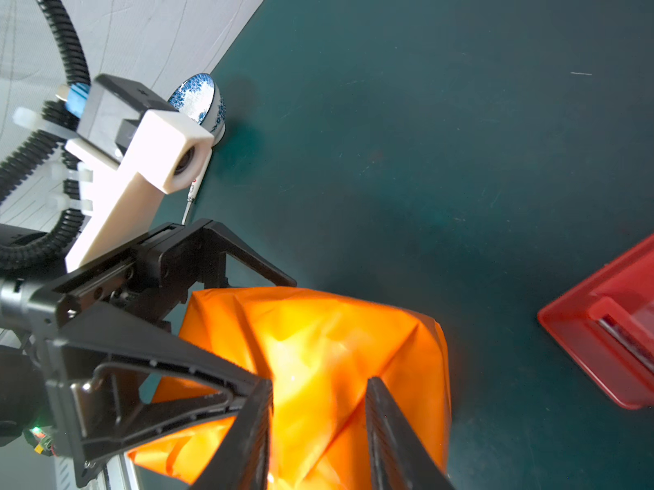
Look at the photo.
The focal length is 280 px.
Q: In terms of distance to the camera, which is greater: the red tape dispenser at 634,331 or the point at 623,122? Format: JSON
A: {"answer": "point at 623,122"}
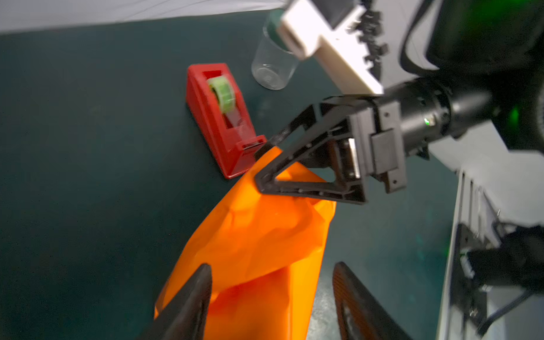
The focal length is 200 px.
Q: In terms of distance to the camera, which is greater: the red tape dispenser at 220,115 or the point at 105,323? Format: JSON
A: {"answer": "red tape dispenser at 220,115"}
